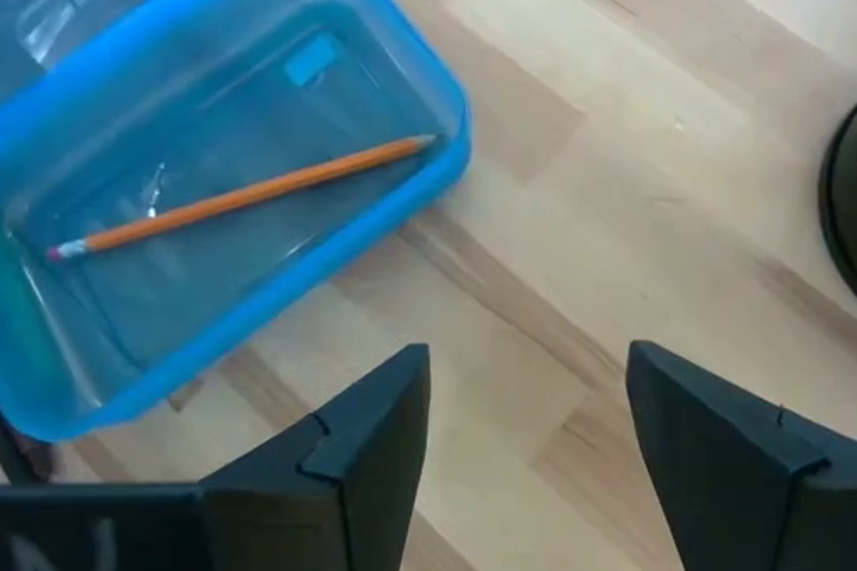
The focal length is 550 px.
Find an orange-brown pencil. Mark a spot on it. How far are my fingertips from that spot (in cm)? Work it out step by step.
Where the fingertips would meet: at (542, 374), depth ≈ 10.9 cm
Orange-brown pencil: at (245, 195), depth ≈ 24.6 cm
Ahead = object depth − fingertip depth = 24.6 − 10.9 = 13.7 cm
Right of the fingertips ≈ -12.1 cm
Down from the fingertips ≈ -5.8 cm
Total distance = √(ahead² + right² + down²) = √(13.7² + (-12.1)² + (-5.8)²) = 19.2 cm
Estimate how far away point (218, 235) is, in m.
0.249
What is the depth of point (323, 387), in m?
0.235
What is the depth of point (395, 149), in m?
0.243
